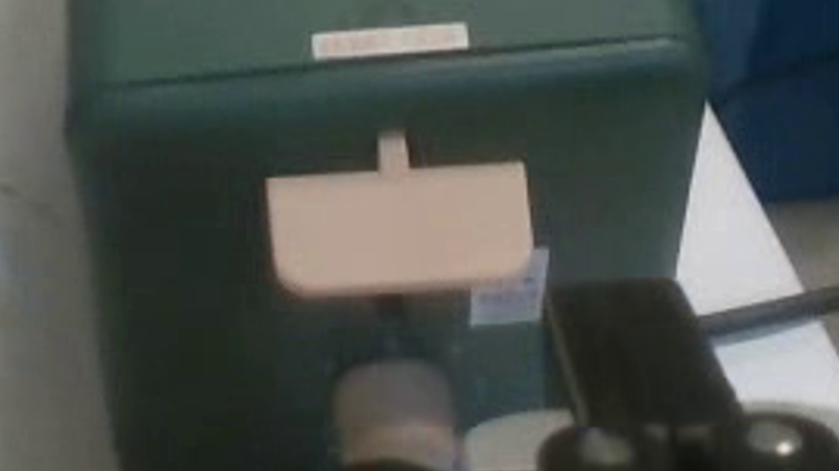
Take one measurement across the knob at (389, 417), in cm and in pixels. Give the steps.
Actual size ≈ 2.7 cm
Edges: (335, 417), (453, 417)
Size in pixels = 453 - 335 = 118 px
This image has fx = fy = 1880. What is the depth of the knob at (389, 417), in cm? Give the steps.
Depth = focal length × actual size / size in pixels = 1880 × 2.7 / 118 = 43.0 cm
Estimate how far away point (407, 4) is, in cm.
36.6
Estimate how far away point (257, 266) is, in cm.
39.0
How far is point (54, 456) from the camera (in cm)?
47.9
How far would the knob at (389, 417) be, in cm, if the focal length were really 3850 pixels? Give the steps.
Depth = focal length × actual size / size in pixels = 3850 × 2.7 / 118 = 88.1 cm
